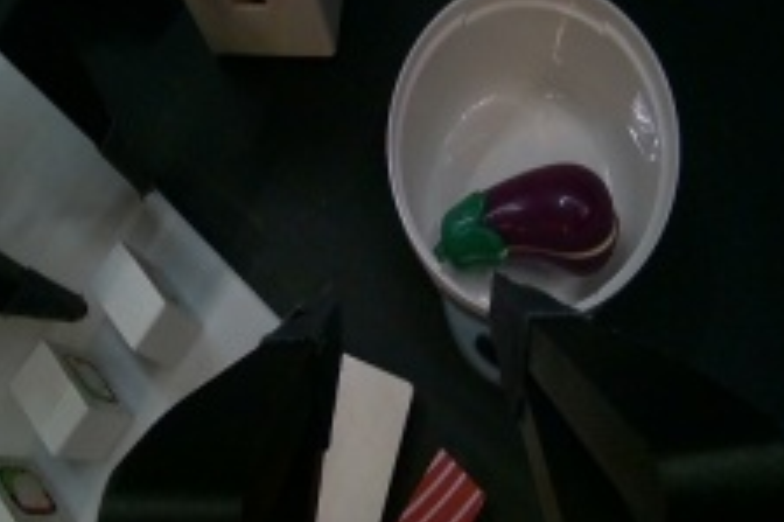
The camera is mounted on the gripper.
1. Taking max over x of the image's centre point and the purple eggplant, which would be picked, the centre or the object?
the object
2. If the purple eggplant were knocked straight sideways toward the closer of the photo's left and right edges, which edge would it head for, right or left?
right
